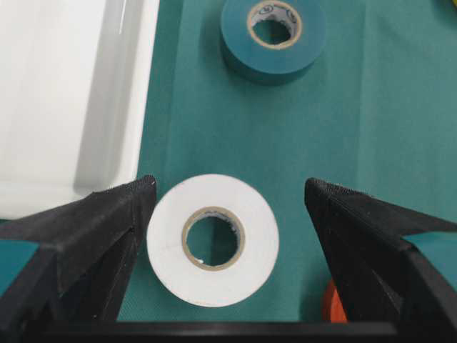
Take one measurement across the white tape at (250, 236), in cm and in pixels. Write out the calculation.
Physical size ≈ 7.5 cm
Edge pixels: (212, 174), (212, 306)
Apparent size = 306 − 174 = 132 px
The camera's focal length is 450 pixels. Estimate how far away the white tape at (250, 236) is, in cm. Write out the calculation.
Distance = focal length × physical size ÷ apparent size = 450 × 7.5 ÷ 132 = 25.6 cm
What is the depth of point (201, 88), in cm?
30.4
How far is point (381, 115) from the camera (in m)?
0.312
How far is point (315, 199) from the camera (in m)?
0.156
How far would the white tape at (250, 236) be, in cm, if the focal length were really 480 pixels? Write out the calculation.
Distance = focal length × physical size ÷ apparent size = 480 × 7.5 ÷ 132 = 27.3 cm
